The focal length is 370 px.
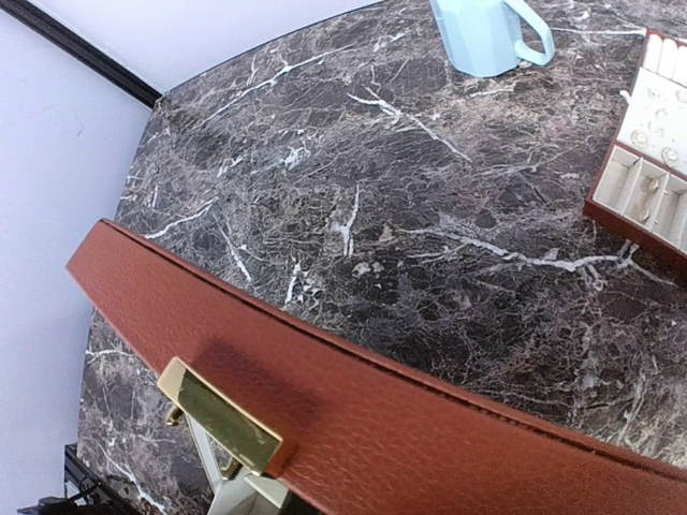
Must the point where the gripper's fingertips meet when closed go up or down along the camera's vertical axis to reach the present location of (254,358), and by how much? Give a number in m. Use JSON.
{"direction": "up", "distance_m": 0.030}

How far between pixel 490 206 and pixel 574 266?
8.3 centimetres

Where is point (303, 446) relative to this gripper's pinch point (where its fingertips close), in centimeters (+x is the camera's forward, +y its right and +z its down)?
(-3.1, -0.6, -1.7)

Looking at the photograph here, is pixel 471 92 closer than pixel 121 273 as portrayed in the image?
No

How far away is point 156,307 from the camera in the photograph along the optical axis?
0.308 ft

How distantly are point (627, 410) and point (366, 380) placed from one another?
9.33 inches

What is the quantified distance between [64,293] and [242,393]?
0.652 metres

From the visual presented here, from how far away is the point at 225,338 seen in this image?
0.081 meters

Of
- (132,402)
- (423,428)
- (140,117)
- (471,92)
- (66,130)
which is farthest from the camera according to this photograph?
(140,117)

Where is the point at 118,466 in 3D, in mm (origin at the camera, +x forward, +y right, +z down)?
(400, -302, 292)

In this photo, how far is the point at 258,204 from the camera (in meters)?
0.399

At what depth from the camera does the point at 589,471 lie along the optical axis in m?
0.047

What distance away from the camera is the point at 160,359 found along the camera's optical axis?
0.083m

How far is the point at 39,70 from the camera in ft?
1.517

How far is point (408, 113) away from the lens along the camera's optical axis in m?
0.338

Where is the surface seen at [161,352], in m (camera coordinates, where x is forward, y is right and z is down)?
(0.084, -0.044, 0.024)

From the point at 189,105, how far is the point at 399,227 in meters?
0.464

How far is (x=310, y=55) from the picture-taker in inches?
17.44

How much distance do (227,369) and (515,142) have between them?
29.5 centimetres

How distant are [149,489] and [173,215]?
371 millimetres

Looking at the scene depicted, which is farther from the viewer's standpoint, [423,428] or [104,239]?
[104,239]

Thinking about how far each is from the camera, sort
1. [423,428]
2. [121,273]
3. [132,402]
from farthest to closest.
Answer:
[132,402]
[121,273]
[423,428]

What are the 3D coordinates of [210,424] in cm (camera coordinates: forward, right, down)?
(6.6, -2.4, 3.3)

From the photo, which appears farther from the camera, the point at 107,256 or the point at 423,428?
the point at 107,256

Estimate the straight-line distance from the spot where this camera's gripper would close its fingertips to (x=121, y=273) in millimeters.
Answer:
86

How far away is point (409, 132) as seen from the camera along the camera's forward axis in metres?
0.331

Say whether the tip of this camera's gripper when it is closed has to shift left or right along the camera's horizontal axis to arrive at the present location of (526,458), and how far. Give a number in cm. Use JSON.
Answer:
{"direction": "right", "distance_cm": 3.4}
